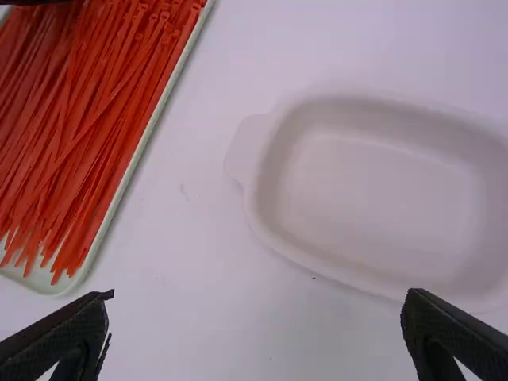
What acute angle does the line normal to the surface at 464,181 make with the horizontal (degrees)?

77

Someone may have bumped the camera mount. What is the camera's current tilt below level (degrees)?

70

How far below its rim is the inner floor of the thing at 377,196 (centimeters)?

3.9

